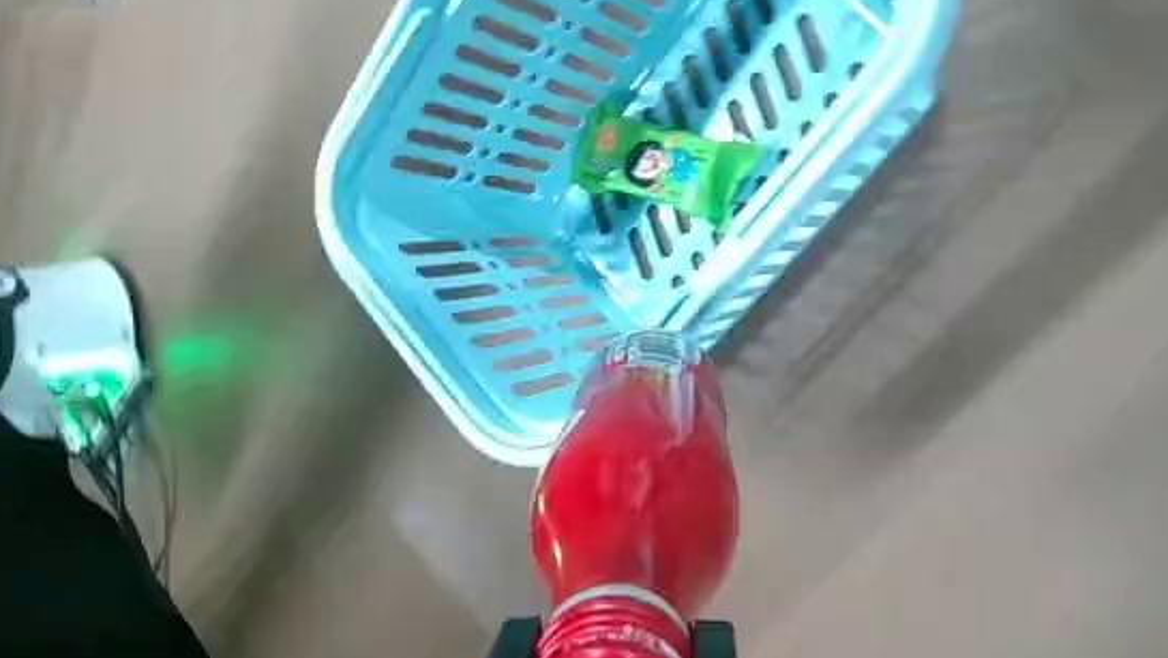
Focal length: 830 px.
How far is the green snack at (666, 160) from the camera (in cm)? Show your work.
True size ≈ 4.5 cm
Edge pixels: (655, 201), (675, 131)
Size in the image = √((675 − 655)² + (201 − 131)²) = 73 px
Distance from the camera = focal length × true size ÷ size in the image = 830 × 4.5 ÷ 73 = 51.2 cm
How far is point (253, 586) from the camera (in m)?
0.84
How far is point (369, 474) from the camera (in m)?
0.73
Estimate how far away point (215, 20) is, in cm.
77.6
